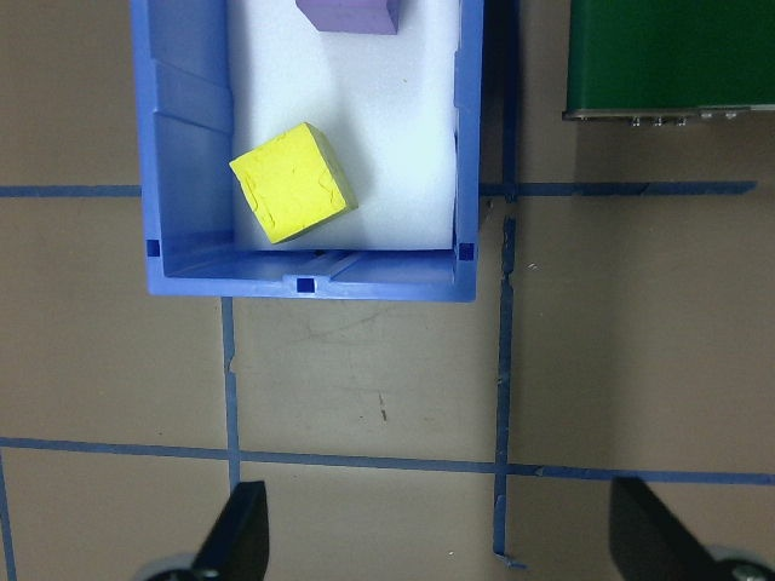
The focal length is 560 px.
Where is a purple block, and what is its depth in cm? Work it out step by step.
Position in the image: (369, 18)
Opposite edges: (308, 17), (397, 17)
Apparent size = 397 - 308 = 89 px
Actual size ≈ 6.1 cm
Distance from the camera = focal length * actual size / apparent size = 560 * 6.1 / 89 = 38.4 cm
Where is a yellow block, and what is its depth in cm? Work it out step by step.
Position in the image: (292, 178)
Opposite edges: (272, 139), (314, 225)
Apparent size = sqrt((314 - 272)^2 + (225 - 139)^2) = 96 px
Actual size ≈ 6.2 cm
Distance from the camera = focal length * actual size / apparent size = 560 * 6.2 / 96 = 36.2 cm
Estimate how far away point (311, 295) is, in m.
0.329
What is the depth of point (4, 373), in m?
0.519
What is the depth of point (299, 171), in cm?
36.6
